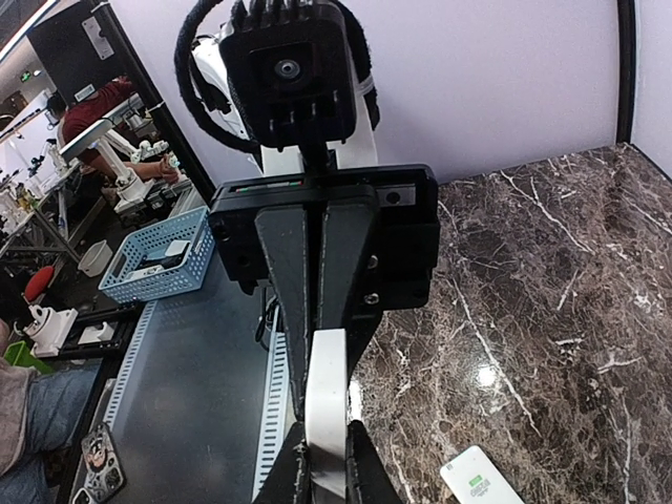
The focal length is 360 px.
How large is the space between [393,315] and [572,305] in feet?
0.906

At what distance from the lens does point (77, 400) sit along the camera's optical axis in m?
0.666

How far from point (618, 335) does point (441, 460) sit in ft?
0.964

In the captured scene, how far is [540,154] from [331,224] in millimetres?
793

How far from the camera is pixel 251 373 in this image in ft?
1.805

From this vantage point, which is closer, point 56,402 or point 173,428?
point 173,428

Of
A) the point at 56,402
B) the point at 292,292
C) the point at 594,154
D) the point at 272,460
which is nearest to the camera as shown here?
the point at 292,292

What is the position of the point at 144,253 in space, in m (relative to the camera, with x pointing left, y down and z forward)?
(0.513, 0.002, 0.928)

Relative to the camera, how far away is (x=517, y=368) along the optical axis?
40.7cm

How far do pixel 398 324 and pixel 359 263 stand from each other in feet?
1.404

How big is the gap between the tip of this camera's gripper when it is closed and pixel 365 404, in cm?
39.3

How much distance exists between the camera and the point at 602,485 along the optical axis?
259 millimetres

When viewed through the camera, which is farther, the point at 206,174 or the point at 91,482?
the point at 206,174

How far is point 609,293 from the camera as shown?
16.34 inches

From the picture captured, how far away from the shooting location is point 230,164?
771mm

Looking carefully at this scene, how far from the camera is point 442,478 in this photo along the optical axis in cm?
34.7

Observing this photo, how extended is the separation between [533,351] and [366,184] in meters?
0.400

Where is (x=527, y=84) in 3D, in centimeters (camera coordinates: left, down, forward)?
(-41.8, -34.9, 61.1)

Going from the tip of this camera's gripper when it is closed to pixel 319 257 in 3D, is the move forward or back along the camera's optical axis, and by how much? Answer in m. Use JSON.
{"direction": "forward", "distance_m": 0.044}

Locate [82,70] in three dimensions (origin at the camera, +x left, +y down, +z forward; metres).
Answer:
(0.570, -0.426, 0.634)

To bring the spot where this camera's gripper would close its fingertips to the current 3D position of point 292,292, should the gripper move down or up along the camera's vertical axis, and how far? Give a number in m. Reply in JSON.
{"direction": "up", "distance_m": 0.039}

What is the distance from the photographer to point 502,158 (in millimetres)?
723

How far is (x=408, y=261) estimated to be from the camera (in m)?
0.164

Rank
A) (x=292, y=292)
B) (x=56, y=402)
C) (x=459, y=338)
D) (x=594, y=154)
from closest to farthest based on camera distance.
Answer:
(x=292, y=292) → (x=459, y=338) → (x=594, y=154) → (x=56, y=402)

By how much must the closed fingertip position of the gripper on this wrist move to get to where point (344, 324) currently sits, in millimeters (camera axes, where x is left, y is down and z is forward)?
(-6, -29, 18)

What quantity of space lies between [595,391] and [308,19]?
0.485 metres

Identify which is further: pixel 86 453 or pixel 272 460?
pixel 86 453
